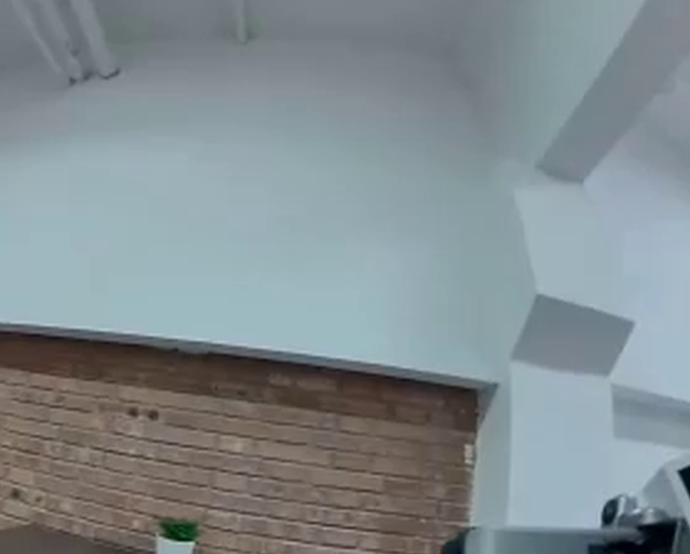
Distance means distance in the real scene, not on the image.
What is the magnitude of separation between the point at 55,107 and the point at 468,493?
2.389 m

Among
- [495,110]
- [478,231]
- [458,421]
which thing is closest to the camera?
[458,421]

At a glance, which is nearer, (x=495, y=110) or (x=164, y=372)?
(x=164, y=372)

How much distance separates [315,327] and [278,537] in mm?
651

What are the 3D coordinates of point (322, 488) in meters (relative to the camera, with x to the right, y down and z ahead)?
(-0.039, 0.626, 1.012)

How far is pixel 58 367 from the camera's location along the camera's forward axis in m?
1.019

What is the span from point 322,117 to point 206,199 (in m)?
0.624

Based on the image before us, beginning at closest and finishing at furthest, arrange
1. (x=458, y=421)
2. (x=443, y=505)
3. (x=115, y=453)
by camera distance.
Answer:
(x=115, y=453) < (x=443, y=505) < (x=458, y=421)

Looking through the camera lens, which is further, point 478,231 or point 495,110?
point 495,110

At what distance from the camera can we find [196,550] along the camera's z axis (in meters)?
0.827

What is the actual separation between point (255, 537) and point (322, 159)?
4.413 feet

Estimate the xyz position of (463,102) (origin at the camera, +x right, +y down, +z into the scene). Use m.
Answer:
(0.574, -0.827, 1.857)

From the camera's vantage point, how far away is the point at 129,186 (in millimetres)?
1287

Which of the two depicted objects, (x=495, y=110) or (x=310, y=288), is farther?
(x=495, y=110)

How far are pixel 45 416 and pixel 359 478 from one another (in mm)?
1092

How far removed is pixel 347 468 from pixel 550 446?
62.0 cm

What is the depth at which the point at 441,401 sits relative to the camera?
48.66 inches

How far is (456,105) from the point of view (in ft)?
6.013

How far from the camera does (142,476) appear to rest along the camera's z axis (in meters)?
0.905

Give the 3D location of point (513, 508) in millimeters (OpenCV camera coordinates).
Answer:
(511, 595, 924)

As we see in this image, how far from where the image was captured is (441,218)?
1.438 meters

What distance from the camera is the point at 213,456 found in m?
0.990

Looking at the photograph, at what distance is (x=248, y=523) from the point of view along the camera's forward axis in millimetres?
908
